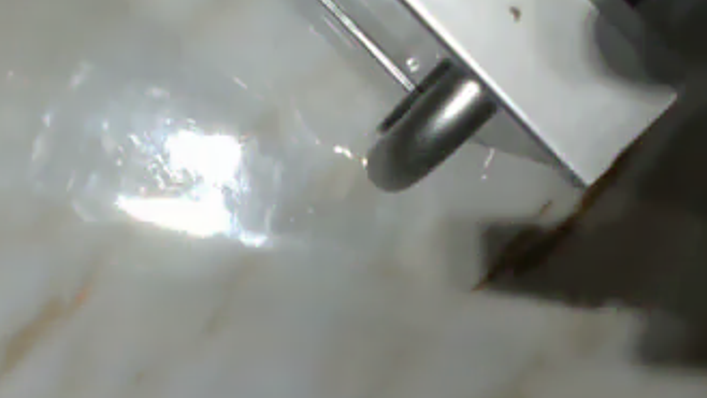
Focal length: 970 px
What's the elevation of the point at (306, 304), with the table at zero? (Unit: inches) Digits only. 0.0
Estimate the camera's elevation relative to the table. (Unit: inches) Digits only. 17.7
